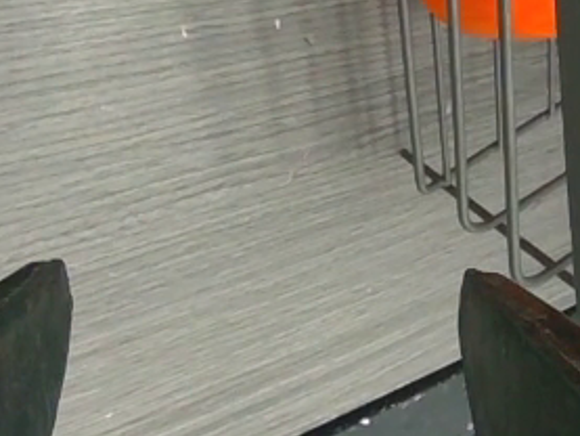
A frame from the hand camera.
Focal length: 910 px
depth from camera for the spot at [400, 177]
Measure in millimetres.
350mm from the camera.
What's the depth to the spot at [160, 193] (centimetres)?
Estimated at 28.3cm.
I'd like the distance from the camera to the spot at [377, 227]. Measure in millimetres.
The depth is 353mm.
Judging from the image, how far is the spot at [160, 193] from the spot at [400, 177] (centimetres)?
Somewhere around 10.7cm.
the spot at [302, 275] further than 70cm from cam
no
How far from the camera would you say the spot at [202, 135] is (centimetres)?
Depth: 28.4cm.
